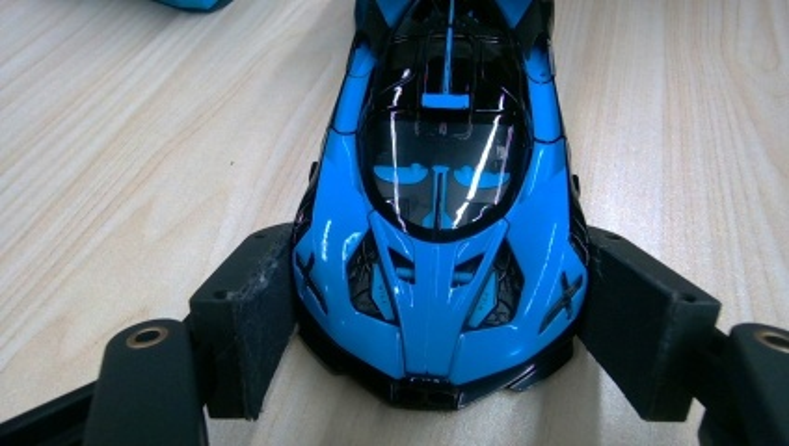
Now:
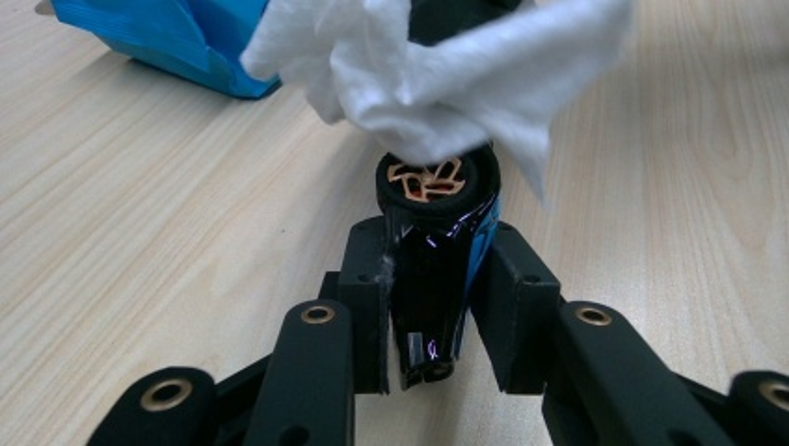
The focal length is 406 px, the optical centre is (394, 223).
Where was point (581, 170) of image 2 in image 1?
[589, 88]
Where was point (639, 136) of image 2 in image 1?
[661, 48]
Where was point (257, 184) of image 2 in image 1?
[204, 110]
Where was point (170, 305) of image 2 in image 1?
[96, 250]
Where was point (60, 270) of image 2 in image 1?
out of view
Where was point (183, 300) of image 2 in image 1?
[112, 244]
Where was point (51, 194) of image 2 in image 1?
out of view
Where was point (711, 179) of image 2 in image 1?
[748, 97]
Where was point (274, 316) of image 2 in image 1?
[216, 262]
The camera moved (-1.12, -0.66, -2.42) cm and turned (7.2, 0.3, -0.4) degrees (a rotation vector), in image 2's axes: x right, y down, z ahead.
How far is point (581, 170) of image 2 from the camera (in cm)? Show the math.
Match in image 1: (589, 88)
Lens distortion: small
With the camera's turn undone = (589, 88) rotated by (-7.2, -0.3, 0.4) degrees = (581, 144)
Disparity in y = 144 − 170 = -26 px
Pixels from centre = 144 − 223 = -79 px
Depth = (focal length × move down − pixels from centre × move ahead) ÷ disparity = (406 × (-0.66) − (-79) × (-2.42)) ÷ (-26) = (-267.96 − 191.18) ÷ (-26) = -459.14 ÷ (-26) = 17.7 cm
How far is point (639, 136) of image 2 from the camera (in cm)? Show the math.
Match in image 1: (661, 48)
Lens distortion: small
With the camera's turn undone = (661, 48) rotated by (-7.2, -0.3, 0.4) degrees = (647, 108)
Disparity in y = 108 − 136 = -28 px
Pixels from centre = 108 − 223 = -115 px
Depth = (focal length × move down − pixels from centre × move ahead) ÷ disparity = (406 × (-0.66) − (-115) × (-2.42)) ÷ (-28) = (-267.96 − 278.3) ÷ (-28) = -546.26 ÷ (-28) = 19.5 cm
